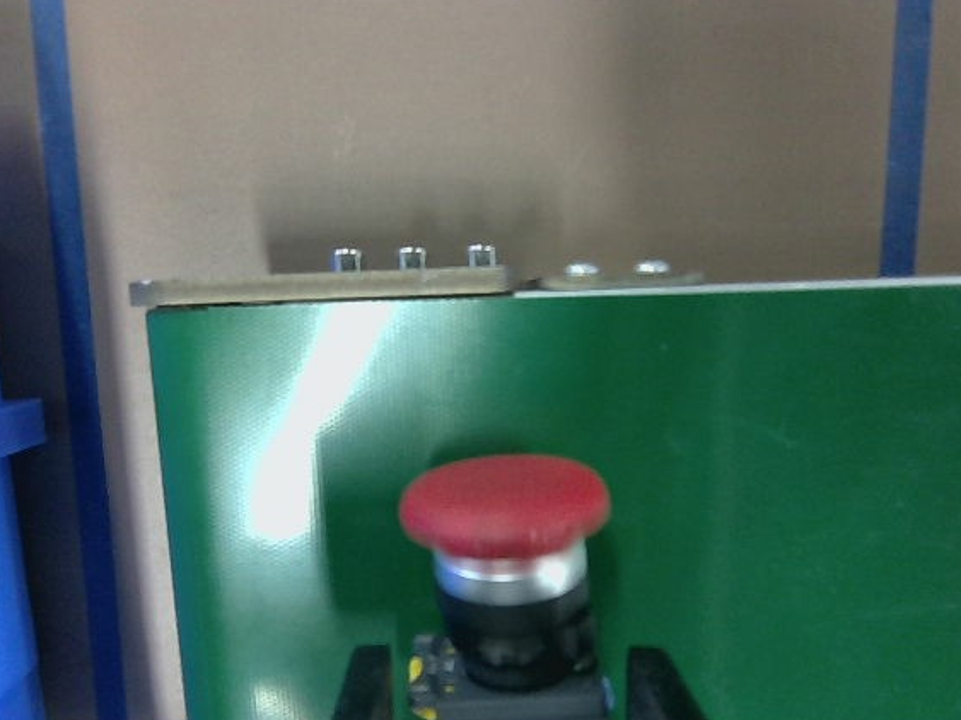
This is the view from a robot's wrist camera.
> Please tell me if, in the camera image, the end effector must shift up or down to be aimed at the red-capped black plastic push-button.
up
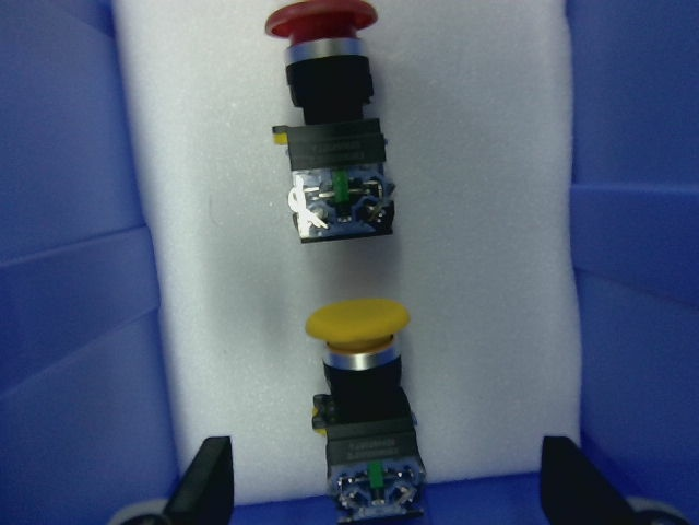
> Please tell me if, in the camera image, the end effector must shift up or down to be aimed at the red button located at x=328, y=121.
up
